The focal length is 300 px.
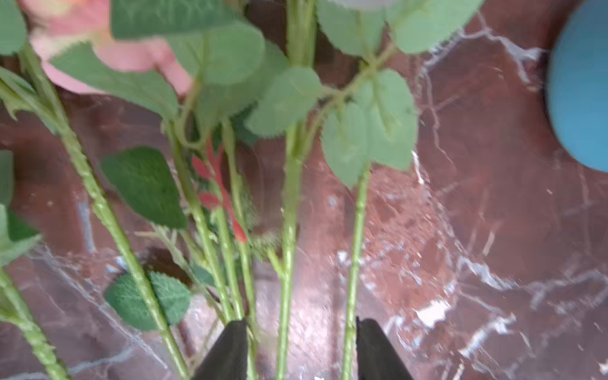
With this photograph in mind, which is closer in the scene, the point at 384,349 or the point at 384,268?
the point at 384,349

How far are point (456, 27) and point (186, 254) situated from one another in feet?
0.503

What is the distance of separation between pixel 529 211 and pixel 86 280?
0.249 m

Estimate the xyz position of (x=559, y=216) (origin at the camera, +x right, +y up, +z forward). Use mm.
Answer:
(162, -15, 196)

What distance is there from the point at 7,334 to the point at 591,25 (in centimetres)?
31.4

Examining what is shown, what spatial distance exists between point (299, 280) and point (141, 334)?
8.4 centimetres

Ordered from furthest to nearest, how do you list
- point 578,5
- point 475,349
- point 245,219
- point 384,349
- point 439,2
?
point 475,349 → point 578,5 → point 245,219 → point 439,2 → point 384,349

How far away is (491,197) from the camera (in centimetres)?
18.3

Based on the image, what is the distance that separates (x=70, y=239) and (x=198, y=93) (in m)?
0.102

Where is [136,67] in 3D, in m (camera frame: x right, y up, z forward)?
(-0.049, 0.034, 0.087)

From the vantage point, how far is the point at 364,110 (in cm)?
11.6

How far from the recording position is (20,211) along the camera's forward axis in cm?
13.4

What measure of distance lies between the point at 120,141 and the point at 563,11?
24.2cm

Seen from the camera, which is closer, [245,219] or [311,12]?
[311,12]

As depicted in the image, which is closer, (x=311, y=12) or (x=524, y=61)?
(x=311, y=12)

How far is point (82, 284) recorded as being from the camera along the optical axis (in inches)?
5.84

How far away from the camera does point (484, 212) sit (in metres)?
0.184

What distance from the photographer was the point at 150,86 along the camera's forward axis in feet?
0.300

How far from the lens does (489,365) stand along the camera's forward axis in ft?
0.696

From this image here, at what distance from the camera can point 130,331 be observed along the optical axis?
0.521ft

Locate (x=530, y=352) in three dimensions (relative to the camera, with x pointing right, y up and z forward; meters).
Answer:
(0.154, -0.102, 0.217)

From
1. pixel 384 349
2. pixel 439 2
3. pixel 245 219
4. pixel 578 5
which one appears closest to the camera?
pixel 384 349

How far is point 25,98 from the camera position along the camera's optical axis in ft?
0.348
